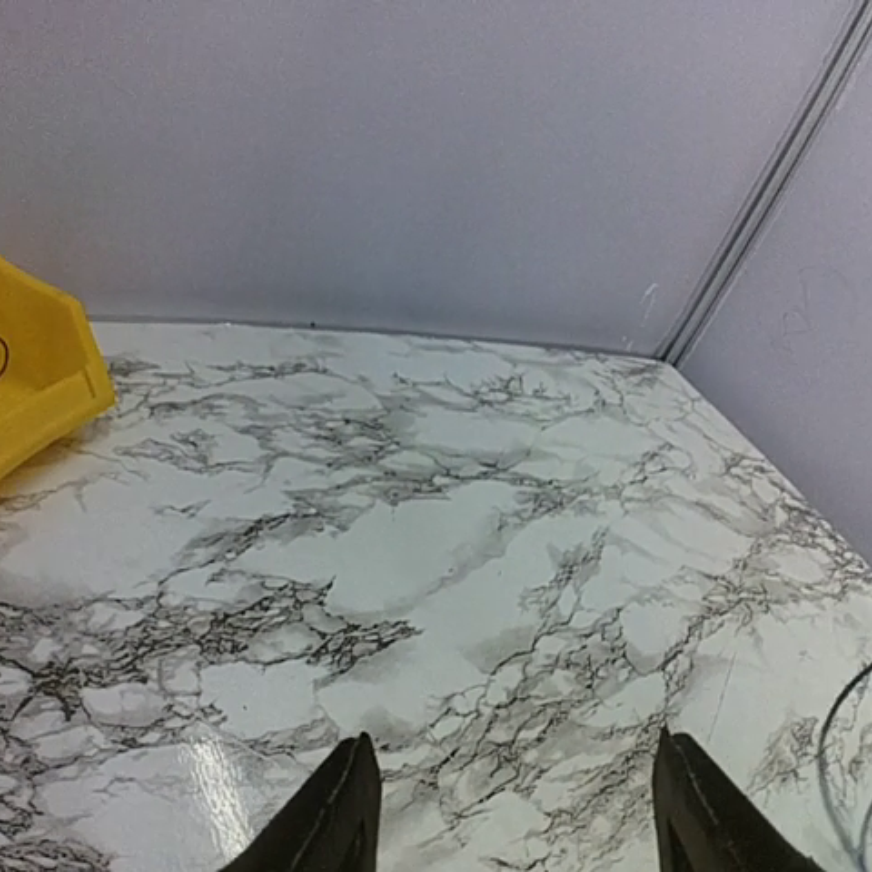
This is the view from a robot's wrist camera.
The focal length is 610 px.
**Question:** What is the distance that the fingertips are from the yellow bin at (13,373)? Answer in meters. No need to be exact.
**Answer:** 0.42

